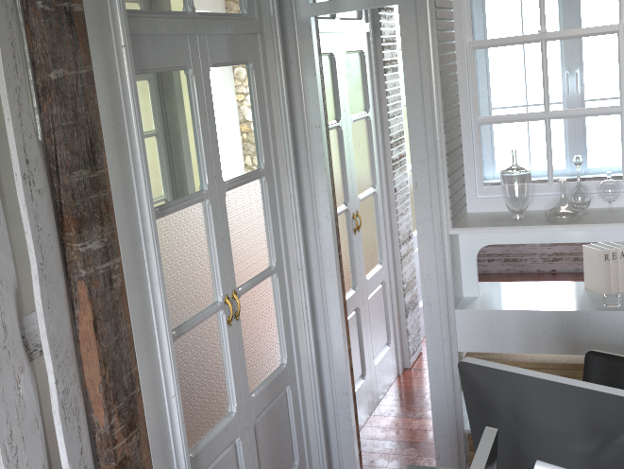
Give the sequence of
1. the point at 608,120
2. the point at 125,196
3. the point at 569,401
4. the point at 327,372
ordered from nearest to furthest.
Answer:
the point at 569,401 → the point at 125,196 → the point at 608,120 → the point at 327,372

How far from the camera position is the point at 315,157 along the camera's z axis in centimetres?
363

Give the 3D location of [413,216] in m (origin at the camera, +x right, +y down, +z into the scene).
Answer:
(0.69, -0.13, 5.74)

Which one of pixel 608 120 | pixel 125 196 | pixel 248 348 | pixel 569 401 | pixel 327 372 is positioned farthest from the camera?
pixel 327 372

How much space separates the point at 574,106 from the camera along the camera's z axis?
3566 mm

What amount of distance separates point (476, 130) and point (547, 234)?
545 mm

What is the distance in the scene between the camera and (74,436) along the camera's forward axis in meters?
2.23

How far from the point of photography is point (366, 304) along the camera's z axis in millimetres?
4662

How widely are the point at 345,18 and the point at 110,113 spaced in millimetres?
2398

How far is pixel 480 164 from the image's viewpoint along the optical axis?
12.2 ft

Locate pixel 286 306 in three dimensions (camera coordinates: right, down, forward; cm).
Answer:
(-11, 31, 361)

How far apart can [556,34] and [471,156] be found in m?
0.62

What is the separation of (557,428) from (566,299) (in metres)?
1.81

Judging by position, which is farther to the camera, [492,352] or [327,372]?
[327,372]

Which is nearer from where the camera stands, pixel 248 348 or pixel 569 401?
pixel 569 401

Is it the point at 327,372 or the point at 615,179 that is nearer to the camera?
the point at 615,179

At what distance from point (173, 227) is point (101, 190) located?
1.64 ft

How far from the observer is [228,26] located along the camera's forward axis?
3.13 metres

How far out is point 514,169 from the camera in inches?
138

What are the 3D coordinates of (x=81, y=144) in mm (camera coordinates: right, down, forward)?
(-619, -242, 2219)

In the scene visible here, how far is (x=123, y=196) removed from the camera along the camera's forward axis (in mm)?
2393

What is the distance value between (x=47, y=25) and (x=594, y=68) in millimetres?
2321

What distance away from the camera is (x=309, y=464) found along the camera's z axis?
12.4ft
